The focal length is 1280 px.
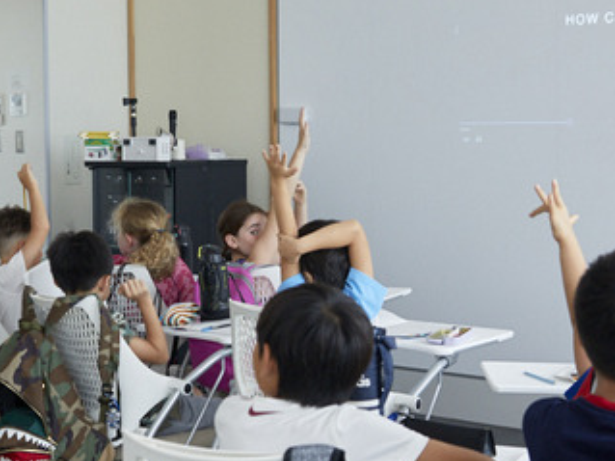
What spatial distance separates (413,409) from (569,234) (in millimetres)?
584

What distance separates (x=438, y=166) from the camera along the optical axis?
21.9 ft

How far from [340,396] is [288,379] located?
10cm

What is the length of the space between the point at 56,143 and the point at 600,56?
3487mm

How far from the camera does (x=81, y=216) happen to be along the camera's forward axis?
8028 mm

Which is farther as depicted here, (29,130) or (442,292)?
(29,130)

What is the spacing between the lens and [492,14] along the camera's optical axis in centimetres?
642

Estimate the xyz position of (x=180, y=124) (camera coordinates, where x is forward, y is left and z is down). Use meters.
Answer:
(7.93, 0.79, -0.66)

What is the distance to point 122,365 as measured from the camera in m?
3.92

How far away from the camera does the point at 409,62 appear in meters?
6.75

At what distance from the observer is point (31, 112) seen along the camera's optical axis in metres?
7.95

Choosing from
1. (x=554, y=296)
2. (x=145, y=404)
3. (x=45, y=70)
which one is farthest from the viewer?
(x=45, y=70)

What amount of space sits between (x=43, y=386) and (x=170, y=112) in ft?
13.0

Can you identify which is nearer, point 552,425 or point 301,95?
point 552,425

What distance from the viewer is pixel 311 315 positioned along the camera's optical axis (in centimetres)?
232

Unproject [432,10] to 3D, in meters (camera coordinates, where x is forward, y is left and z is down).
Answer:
(6.65, -0.64, -1.13)

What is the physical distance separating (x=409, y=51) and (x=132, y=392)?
333cm

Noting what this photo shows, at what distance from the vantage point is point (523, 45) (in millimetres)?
6322

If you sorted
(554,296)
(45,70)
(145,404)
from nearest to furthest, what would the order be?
(145,404) → (554,296) → (45,70)

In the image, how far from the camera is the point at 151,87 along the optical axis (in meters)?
8.12

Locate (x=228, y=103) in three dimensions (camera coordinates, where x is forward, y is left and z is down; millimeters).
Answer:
(7651, 474, -763)

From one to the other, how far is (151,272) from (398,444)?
3023mm

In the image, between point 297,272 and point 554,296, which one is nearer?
point 297,272
